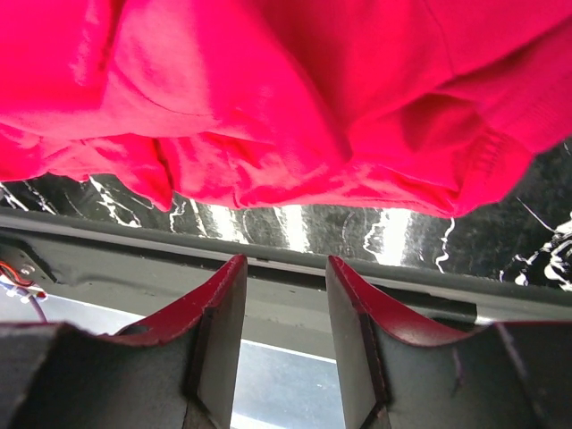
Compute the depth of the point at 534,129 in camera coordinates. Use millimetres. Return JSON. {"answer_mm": 110}
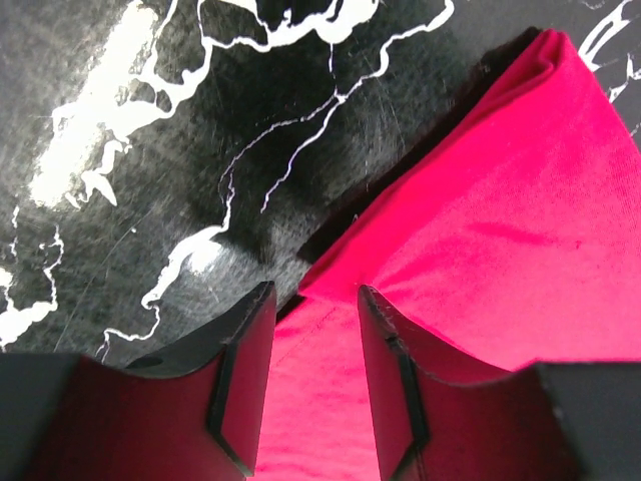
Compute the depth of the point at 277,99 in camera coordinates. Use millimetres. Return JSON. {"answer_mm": 123}
